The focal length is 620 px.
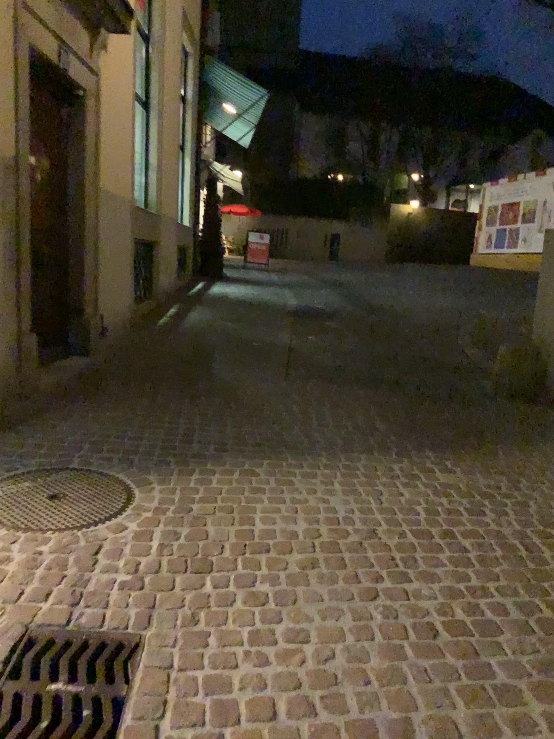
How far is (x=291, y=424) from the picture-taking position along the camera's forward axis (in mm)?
4055

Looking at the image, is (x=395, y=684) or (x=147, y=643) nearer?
(x=395, y=684)

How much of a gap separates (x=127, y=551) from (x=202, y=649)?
0.67m

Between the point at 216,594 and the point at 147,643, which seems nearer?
the point at 147,643

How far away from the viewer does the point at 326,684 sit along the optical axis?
1835mm

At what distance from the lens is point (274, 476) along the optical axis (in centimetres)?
327

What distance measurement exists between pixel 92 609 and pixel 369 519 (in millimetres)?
1284

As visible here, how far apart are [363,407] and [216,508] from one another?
1.87m

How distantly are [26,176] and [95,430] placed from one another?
173 cm

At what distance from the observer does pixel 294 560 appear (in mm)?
2486

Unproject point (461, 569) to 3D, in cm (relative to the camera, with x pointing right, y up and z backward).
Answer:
(74, -83, -246)

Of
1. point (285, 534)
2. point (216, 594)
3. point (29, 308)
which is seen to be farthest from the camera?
point (29, 308)

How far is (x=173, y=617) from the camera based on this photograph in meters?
2.11

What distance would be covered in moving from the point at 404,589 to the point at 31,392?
3001 millimetres

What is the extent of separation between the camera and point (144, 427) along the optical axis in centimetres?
389

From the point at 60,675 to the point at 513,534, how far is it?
193 cm

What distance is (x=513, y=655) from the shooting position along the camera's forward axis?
1972 millimetres

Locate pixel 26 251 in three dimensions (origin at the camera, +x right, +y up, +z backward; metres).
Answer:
(-1.67, 0.73, -4.10)

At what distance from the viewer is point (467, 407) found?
4.64 m

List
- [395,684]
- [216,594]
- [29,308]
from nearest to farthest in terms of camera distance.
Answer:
[395,684], [216,594], [29,308]

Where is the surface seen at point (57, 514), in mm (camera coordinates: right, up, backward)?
(-982, -686, -2770)

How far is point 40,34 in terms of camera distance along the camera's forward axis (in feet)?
14.3
